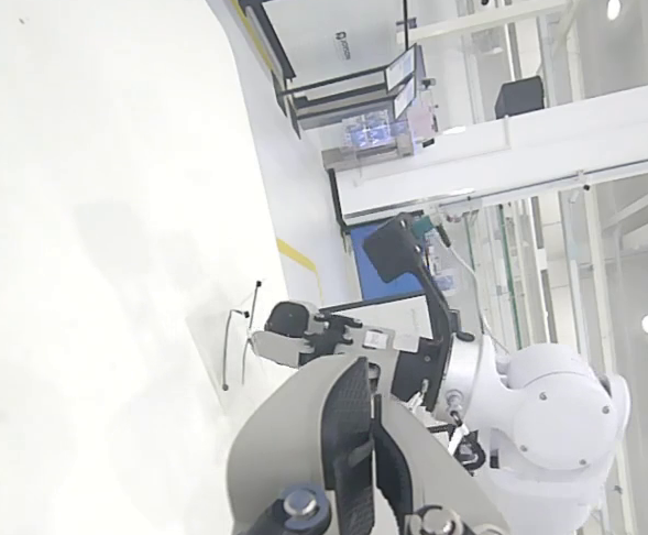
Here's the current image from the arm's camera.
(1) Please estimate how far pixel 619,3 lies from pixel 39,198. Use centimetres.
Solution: I get 486.6 cm.
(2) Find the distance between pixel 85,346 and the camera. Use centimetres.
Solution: Somewhere near 27.9 cm.
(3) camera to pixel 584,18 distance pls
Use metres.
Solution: About 4.529 m from the camera.
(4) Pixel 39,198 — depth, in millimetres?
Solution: Maybe 285 mm.
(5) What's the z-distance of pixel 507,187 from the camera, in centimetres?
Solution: Its depth is about 346.5 cm.
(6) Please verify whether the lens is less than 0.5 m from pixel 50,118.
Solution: Yes.
